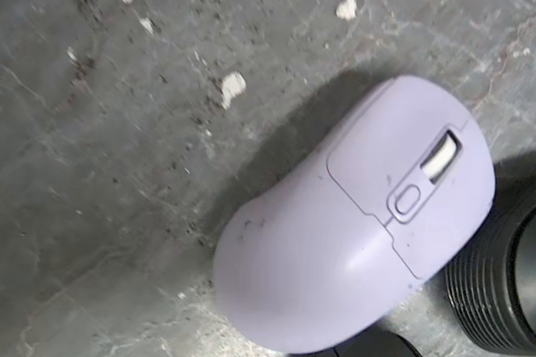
Does the purple mouse have a width above 4.3 centimetres? yes
Left or right: in which direction does the purple mouse need to move to be horizontally centred, with the camera kept still? left
